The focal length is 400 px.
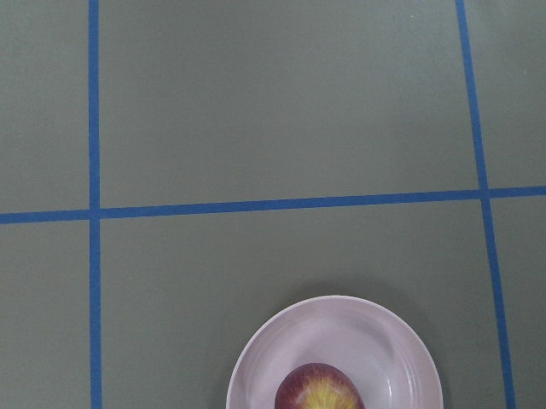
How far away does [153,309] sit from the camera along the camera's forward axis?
38.7 cm

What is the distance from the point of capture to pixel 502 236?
0.422 meters

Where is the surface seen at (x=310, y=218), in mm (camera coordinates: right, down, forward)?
(39, 13, 409)

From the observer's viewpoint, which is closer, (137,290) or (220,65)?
(137,290)

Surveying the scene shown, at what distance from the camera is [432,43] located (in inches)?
17.44

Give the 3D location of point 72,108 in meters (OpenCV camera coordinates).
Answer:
(-0.206, -0.100, 0.406)

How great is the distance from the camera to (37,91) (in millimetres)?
405

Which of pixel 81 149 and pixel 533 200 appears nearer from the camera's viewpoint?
pixel 81 149

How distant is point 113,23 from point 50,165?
0.164m

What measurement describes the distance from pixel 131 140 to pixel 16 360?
9.35 inches

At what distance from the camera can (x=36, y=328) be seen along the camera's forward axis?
377 mm

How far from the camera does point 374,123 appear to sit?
42.7 cm

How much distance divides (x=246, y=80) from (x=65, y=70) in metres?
0.188

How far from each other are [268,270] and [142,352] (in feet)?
0.474

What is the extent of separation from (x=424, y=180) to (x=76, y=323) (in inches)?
14.97

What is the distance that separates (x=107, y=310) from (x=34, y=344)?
74 mm

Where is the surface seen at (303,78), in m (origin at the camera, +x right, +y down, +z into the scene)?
(0.033, -0.138, 0.427)

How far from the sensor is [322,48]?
43.3 cm

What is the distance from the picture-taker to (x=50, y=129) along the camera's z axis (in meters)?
0.401

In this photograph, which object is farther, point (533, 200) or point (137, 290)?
point (533, 200)

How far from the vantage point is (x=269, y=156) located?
16.30 inches
